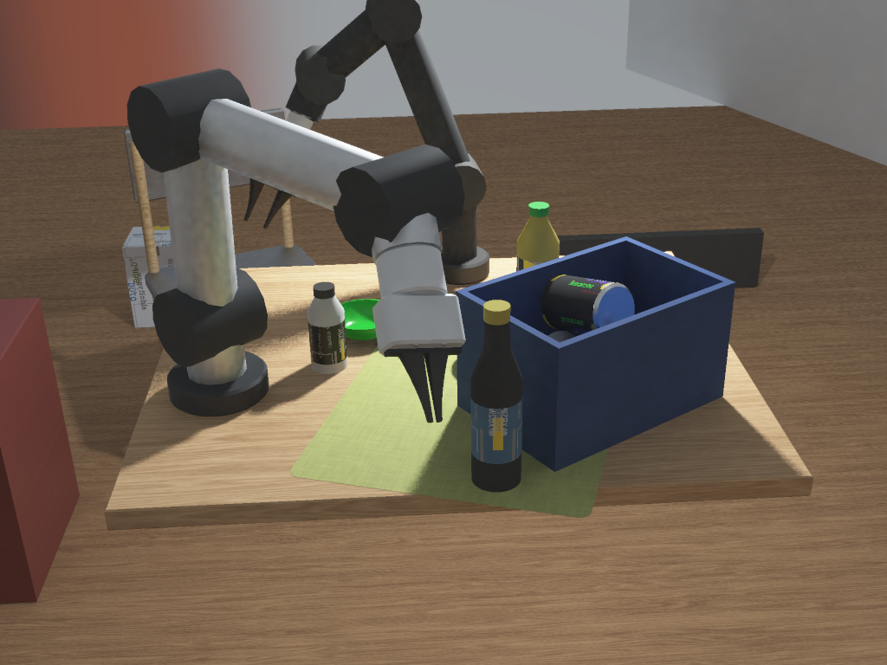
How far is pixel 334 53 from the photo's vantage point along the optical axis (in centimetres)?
171.2

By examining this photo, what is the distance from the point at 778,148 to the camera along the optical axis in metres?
5.32

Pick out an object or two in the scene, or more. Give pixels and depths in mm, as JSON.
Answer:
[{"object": "can", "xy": [585, 303], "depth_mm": 1411}]

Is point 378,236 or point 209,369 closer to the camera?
point 378,236

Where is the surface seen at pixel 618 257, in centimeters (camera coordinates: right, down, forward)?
(24.7, -10.6, 156.0)

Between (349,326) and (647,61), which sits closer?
(349,326)

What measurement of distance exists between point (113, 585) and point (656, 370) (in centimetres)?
161.9

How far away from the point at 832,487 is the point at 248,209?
70.02 inches

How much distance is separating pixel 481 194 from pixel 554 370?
56.5 cm

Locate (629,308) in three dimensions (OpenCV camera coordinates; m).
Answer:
(0.240, -0.031, 1.430)

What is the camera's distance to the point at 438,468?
1359 millimetres

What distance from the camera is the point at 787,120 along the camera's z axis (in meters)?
5.59

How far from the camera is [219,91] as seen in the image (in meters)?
1.33

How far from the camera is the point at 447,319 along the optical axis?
1223 millimetres

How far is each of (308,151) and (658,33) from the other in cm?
554.3

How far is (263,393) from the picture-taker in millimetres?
1512

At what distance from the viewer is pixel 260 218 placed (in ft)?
15.10

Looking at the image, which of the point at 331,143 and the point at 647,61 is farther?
the point at 647,61
